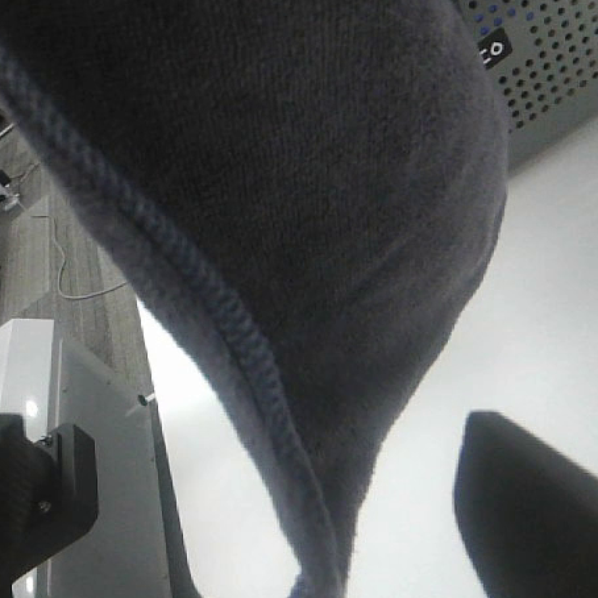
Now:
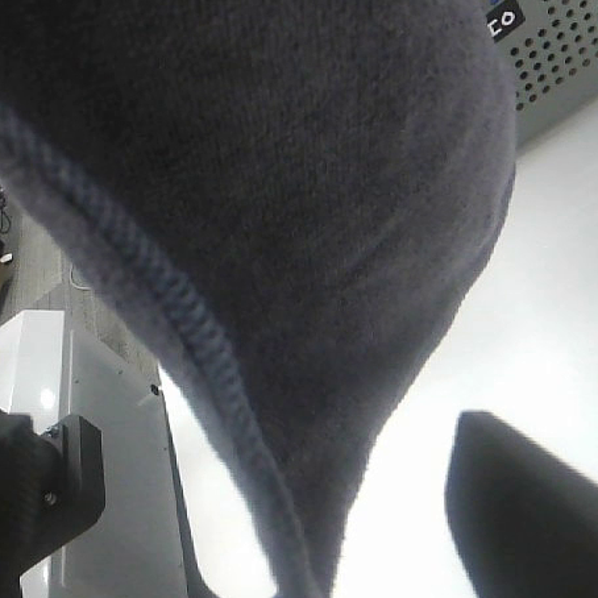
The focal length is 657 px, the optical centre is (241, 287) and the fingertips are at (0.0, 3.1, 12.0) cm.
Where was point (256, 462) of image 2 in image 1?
[291, 457]
